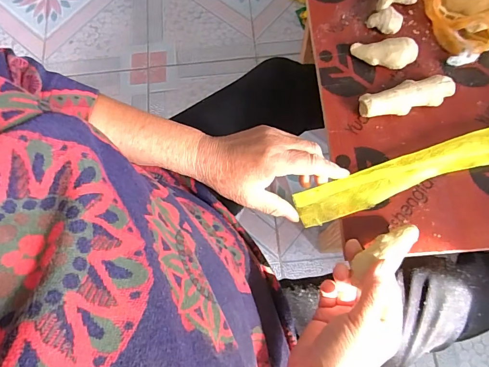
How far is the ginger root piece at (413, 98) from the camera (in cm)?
39.6
